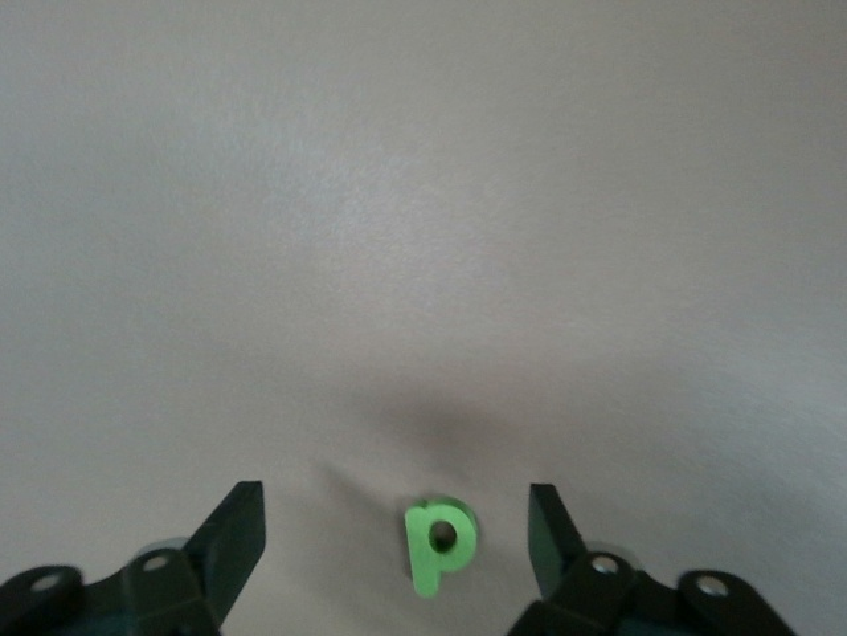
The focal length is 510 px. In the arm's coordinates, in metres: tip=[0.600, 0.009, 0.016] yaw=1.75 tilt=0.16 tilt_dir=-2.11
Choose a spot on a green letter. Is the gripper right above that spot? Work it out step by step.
Green letter: at (440, 524)
Spot straight below the gripper: (407, 494)
Error right in the picture ≈ 0.012 m
Error up in the picture ≈ -0.011 m
Picture right, in the arm's axes = (cos(yaw), sin(yaw)) = (cos(1.75), sin(1.75)) = (-0.178, 0.984)
Picture up, in the arm's axes = (-sin(yaw), cos(yaw)) = (-0.984, -0.178)
Move = error right * picture right + error up * picture up = 0.012 * (-0.178, 0.984) + (-0.011) * (-0.984, -0.178) = (0.009, 0.014) m
New position = tip + move = (0.600, 0.009) + (0.009, 0.014) = (0.609, 0.023) m
Distance to move = sqrt(0.009^2 + 0.014^2) = 0.017 m
Lined up (within 0.02 m)? 0.017 < 0.02, so yes
